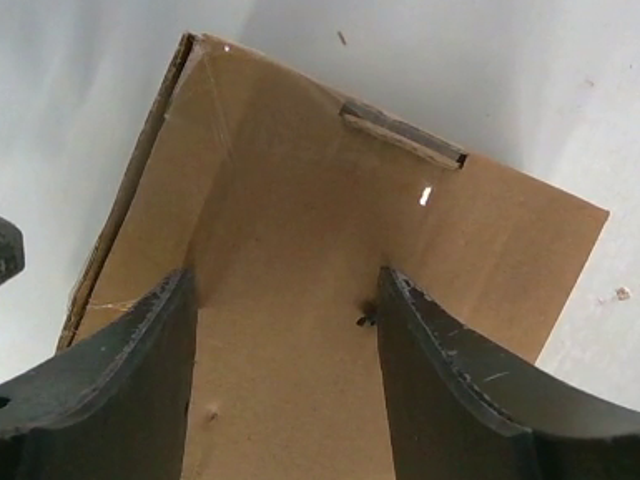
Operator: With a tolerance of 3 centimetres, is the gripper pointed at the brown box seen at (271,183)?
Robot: yes
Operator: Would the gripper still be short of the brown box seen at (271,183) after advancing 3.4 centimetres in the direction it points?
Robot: no
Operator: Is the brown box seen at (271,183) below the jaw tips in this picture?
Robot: no
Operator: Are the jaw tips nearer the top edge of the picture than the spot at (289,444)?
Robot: yes
